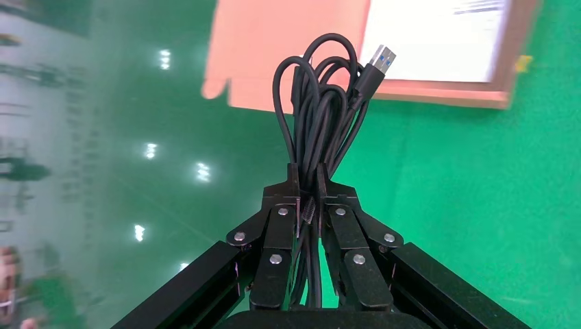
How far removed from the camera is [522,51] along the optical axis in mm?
261

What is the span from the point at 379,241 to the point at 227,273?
2.10 inches

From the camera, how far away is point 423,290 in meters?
0.089

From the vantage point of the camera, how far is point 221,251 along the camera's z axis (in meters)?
0.096

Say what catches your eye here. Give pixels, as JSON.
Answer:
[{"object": "data cable", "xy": [322, 103]}]

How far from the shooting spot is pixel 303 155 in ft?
0.532

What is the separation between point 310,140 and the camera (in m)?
0.155

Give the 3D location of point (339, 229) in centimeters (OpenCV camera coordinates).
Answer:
(2.0, 2.4, 10.7)

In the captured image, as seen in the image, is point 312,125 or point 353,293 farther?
point 312,125

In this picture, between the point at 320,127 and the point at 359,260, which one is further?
the point at 320,127

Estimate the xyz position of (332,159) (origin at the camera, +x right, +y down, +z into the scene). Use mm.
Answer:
(26, -3, 162)

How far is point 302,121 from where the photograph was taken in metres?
0.161

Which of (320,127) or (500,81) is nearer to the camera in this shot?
(320,127)

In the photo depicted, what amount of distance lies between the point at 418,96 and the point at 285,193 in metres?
0.235

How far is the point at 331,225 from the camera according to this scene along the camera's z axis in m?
0.111

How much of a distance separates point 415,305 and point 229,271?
0.196 ft

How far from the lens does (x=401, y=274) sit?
0.097 m

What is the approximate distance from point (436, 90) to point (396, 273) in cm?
25.3
